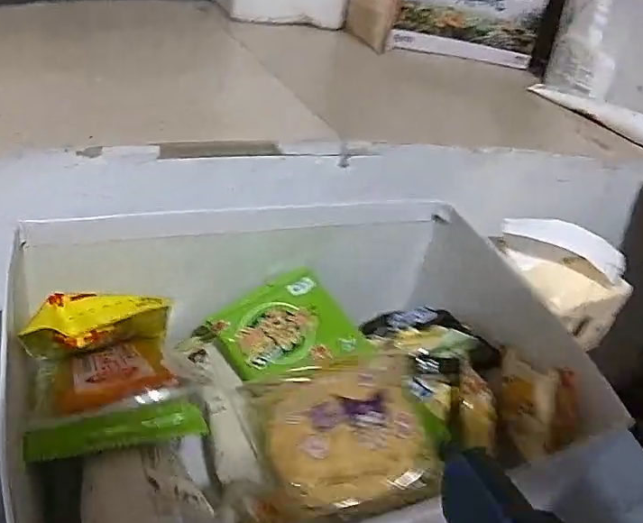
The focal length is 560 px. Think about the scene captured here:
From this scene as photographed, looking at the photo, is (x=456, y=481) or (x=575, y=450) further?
(x=575, y=450)

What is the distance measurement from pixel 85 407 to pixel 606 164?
1.968 feet

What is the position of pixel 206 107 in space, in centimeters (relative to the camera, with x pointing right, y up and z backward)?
(-8.8, 12.4, -42.5)

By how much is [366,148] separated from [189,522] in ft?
1.026

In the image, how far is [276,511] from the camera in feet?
0.764

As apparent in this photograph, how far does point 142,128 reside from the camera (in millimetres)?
374

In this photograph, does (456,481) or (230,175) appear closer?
(456,481)

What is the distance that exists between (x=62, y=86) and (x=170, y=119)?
0.118 metres

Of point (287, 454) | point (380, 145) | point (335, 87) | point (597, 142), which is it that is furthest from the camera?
point (597, 142)

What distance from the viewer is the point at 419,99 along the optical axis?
56.2cm

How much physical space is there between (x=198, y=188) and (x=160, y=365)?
17.9 cm

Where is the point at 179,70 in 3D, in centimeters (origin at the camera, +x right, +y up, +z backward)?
(-12.9, 18.3, -49.3)

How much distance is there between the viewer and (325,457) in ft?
0.818

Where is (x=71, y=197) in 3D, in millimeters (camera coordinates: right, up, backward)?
(-167, 45, -345)

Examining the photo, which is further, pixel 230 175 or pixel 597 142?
pixel 597 142

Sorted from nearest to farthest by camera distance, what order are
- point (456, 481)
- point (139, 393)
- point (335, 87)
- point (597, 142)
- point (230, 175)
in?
1. point (456, 481)
2. point (139, 393)
3. point (230, 175)
4. point (335, 87)
5. point (597, 142)

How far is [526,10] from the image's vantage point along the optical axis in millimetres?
780

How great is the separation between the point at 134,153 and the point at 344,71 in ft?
1.012

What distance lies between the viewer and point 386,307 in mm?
417

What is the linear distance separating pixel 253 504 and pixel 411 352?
14.2cm

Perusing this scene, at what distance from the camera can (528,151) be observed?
51.5 cm

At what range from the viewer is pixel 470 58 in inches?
31.36

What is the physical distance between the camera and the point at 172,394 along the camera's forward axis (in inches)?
8.74
